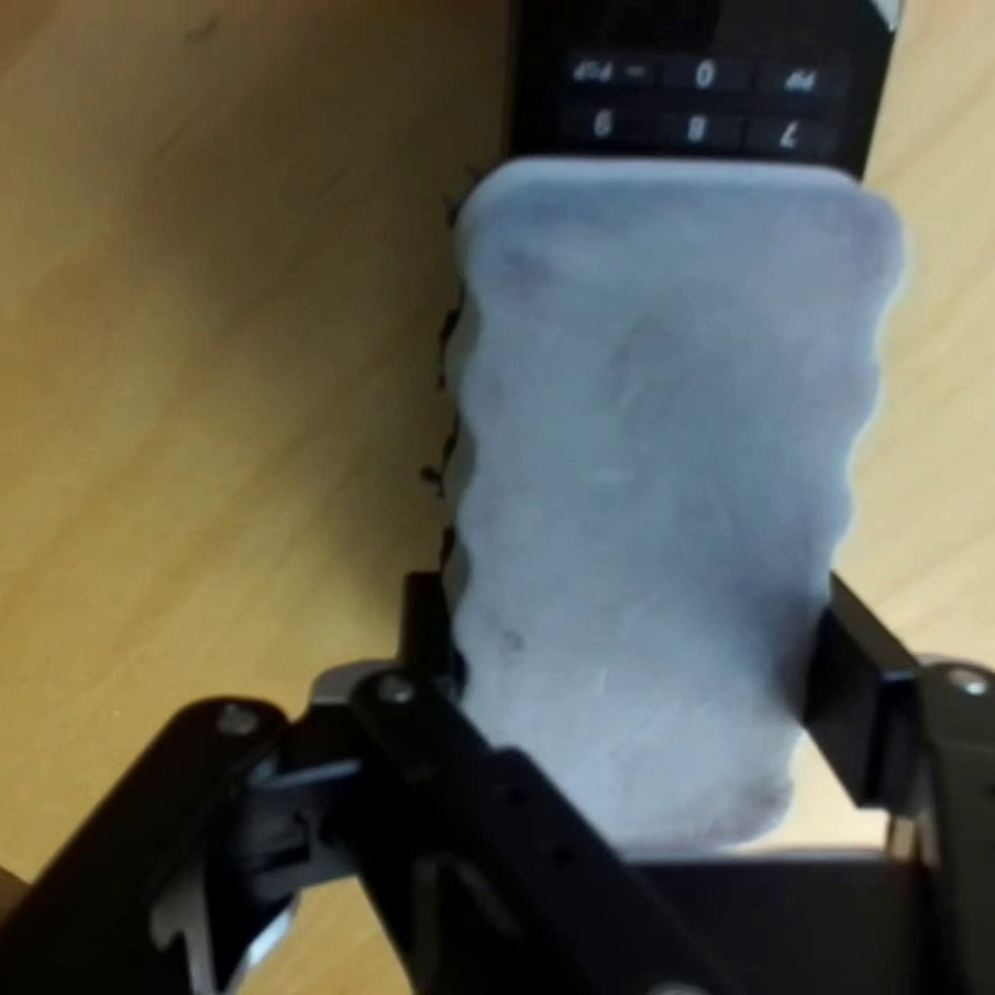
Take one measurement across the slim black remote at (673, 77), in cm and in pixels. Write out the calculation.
Real span ≈ 5.1 cm
Endpoints: (510, 68), (882, 90)
Apparent span = sqrt((882 - 510)^2 + (90 - 68)^2) = 373 px
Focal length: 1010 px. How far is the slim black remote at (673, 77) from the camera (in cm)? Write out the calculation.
Distance from the camera = focal length * real span / apparent span = 1010 * 5.1 / 373 = 13.8 cm
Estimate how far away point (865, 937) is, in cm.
8.6
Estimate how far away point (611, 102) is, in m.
0.135
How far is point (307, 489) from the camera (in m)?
0.201
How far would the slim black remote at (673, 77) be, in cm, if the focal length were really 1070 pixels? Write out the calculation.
Distance from the camera = focal length * real span / apparent span = 1070 * 5.1 / 373 = 14.6 cm
